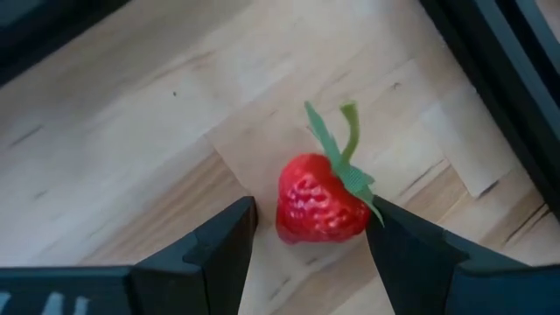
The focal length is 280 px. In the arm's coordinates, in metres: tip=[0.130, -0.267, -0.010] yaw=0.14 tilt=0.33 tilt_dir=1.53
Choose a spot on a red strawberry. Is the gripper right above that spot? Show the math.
Red strawberry: at (322, 199)
Going straight down, the gripper lands at: (309, 207)
Gap right in the picture ≈ 0.002 m
Gap up in the picture ≈ 0.006 m
Picture right, in the arm's axes = (cos(yaw), sin(yaw)) = (cos(0.14), sin(0.14)) = (0.990, 0.140)
Picture up, in the arm's axes = (-sin(yaw), cos(yaw)) = (-0.140, 0.990)
Move = gap right · picture right + gap up · picture up = 0.002 · (0.990, 0.140) + 0.006 · (-0.140, 0.990) = (0.001, 0.006) m
New position = tip + move = (0.130, -0.267) + (0.001, 0.006) = (0.131, -0.261) m
Length of the move = √(0.001² + 0.006²) = 0.006 m
Lined up (within 0.02 m)? 0.006 < 0.02, so yes
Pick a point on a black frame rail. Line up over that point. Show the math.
Black frame rail: at (490, 61)
Going straight down, the gripper lands at: (309, 207)
Gap right in the picture ≈ 0.067 m
Gap up in the picture ≈ 0.055 m
Picture right, in the arm's axes = (cos(yaw), sin(yaw)) = (cos(0.14), sin(0.14)) = (0.990, 0.140)
Picture up, in the arm's axes = (-sin(yaw), cos(yaw)) = (-0.140, 0.990)
Move = gap right · picture right + gap up · picture up = 0.067 · (0.990, 0.140) + 0.055 · (-0.140, 0.990) = (0.059, 0.064) m
New position = tip + move = (0.130, -0.267) + (0.059, 0.064) = (0.189, -0.203) m
Length of the move = √(0.059² + 0.064²) = 0.087 m
Lined up before moving (within 0.02 m)? 0.087 ≥ 0.02, so no
